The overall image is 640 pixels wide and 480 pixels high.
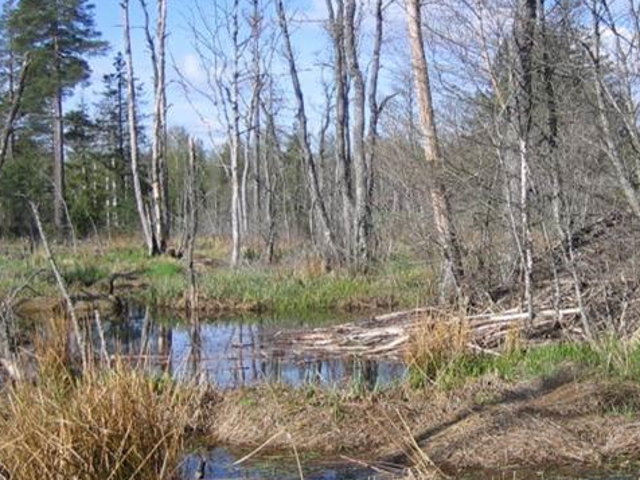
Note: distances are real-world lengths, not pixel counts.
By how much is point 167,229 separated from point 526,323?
18.7 metres

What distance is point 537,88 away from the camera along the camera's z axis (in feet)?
38.0

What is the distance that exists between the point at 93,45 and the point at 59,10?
2013 mm

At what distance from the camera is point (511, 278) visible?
43.0 ft

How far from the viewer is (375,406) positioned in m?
8.58

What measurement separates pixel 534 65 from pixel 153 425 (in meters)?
7.14

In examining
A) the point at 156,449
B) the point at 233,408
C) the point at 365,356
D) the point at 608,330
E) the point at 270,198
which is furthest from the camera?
the point at 270,198

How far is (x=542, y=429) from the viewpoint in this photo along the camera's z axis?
7744 mm

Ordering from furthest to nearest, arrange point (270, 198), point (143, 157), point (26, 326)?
point (143, 157) > point (270, 198) > point (26, 326)

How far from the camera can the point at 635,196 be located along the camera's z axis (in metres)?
10.9

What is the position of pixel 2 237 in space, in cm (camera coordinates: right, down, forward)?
(-1081, -6, 3418)

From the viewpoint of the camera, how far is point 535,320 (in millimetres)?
11449

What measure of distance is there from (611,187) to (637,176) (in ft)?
5.03

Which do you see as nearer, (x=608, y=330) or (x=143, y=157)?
(x=608, y=330)

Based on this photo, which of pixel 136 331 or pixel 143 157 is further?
pixel 143 157

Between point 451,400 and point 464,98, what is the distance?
458cm

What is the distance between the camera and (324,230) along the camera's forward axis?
22.7 m

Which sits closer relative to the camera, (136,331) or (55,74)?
(136,331)

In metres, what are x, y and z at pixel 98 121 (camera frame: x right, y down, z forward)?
(-10.66, -5.71, 48.44)

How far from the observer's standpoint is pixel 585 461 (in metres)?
7.37

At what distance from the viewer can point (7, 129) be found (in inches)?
617

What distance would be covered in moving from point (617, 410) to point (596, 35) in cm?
433

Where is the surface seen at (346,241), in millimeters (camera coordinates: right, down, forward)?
(650, 39, 23683)
